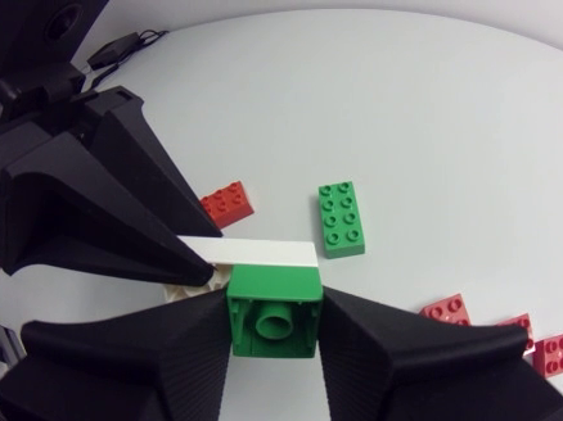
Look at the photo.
Give your best guess for how wide the green two-by-four brick at <341, 220> is. -> 3.1 cm.
Where along the depth axis is the white brick at <253, 252>, counting from the camera? -> 11.8 cm.
